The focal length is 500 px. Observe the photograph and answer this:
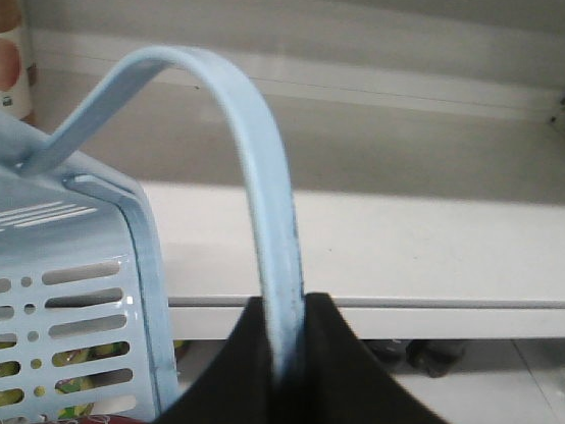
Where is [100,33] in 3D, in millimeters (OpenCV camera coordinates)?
(-207, -204, 571)

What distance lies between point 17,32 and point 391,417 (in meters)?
0.46

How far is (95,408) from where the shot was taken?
0.29 meters

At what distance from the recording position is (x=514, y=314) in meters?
0.44

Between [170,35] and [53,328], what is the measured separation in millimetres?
398

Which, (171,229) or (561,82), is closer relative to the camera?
(171,229)

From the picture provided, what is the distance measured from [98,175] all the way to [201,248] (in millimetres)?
201

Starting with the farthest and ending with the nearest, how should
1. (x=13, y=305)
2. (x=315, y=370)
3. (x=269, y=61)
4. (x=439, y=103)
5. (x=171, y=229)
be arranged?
(x=439, y=103) > (x=269, y=61) > (x=171, y=229) > (x=13, y=305) > (x=315, y=370)

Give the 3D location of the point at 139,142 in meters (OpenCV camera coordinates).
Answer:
(-0.142, -0.070, 0.498)

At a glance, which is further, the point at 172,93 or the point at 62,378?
the point at 172,93

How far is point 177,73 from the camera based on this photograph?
21.69 inches

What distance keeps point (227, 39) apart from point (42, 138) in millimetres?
469

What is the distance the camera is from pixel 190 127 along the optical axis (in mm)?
541

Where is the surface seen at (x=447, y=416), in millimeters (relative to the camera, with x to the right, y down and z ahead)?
(226, 281, 698)

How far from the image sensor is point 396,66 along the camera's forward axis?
2.124ft

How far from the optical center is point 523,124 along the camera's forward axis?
0.74 meters

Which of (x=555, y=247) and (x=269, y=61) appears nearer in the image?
(x=555, y=247)

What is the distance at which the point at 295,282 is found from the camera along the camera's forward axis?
0.313 ft

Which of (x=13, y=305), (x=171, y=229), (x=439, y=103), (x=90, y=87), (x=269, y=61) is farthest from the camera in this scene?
(x=439, y=103)

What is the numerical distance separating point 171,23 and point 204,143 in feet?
0.52

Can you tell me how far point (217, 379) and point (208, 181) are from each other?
40.7 centimetres

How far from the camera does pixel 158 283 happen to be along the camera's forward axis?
11.22 inches

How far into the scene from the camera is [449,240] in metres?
0.49
